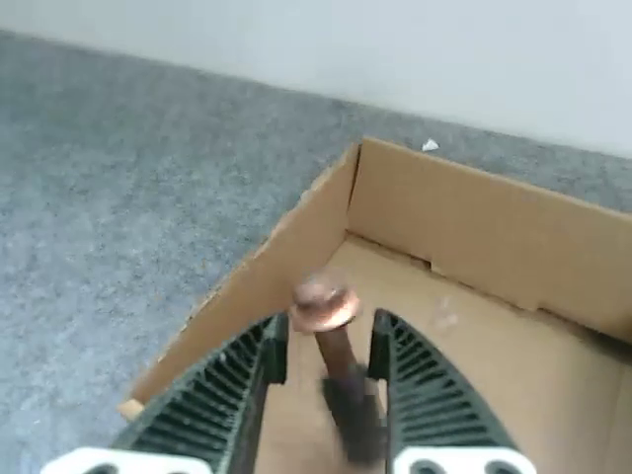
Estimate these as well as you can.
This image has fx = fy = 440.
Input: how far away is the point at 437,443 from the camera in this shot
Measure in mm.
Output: about 80 millimetres
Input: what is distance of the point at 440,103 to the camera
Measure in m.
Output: about 0.31 metres
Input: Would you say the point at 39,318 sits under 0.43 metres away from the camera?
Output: yep
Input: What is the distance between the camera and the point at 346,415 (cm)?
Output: about 17 centimetres
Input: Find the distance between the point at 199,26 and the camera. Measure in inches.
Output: about 14 inches
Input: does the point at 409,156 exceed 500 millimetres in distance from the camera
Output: nope
